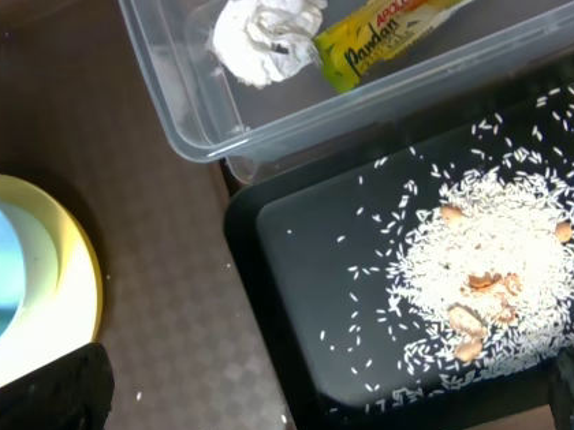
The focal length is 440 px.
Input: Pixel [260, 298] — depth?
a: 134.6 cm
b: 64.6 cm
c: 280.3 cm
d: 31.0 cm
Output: d
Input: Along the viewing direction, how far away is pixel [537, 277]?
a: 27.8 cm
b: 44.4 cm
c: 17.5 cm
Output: a
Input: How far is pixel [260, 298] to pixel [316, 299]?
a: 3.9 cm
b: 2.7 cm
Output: a
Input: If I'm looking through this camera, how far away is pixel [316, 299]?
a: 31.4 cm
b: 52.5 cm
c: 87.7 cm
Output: a
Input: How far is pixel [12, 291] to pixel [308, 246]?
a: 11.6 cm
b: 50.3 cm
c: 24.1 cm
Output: c
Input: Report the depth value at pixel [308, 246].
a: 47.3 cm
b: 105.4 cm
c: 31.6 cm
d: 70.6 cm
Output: c
